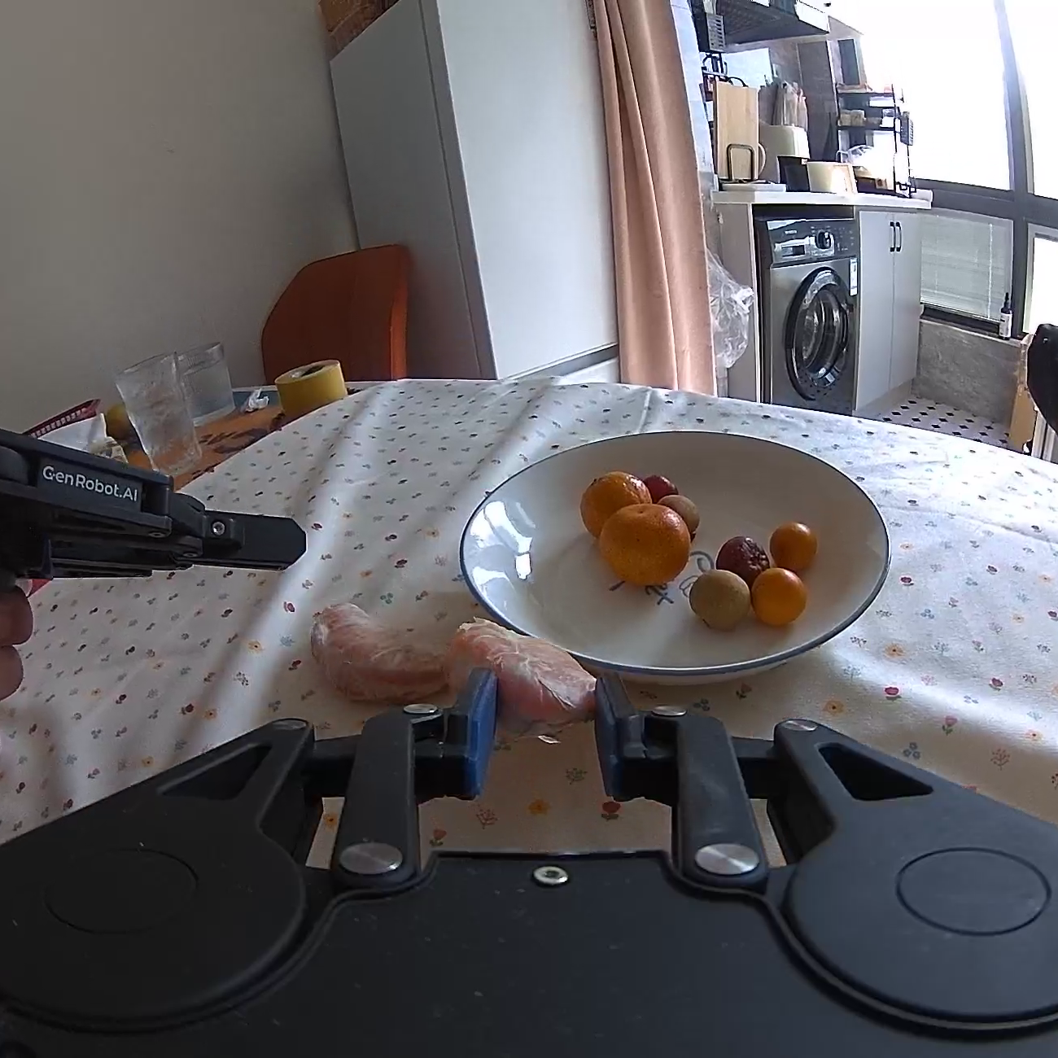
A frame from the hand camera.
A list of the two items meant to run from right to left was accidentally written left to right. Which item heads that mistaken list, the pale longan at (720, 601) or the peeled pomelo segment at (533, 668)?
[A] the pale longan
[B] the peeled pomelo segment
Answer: [B] the peeled pomelo segment
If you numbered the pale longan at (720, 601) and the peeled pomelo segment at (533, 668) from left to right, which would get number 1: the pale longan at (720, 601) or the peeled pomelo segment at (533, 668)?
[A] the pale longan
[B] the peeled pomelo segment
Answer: [B] the peeled pomelo segment
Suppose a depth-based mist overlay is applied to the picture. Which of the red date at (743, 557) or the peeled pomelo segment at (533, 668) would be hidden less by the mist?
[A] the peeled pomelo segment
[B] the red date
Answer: [A] the peeled pomelo segment
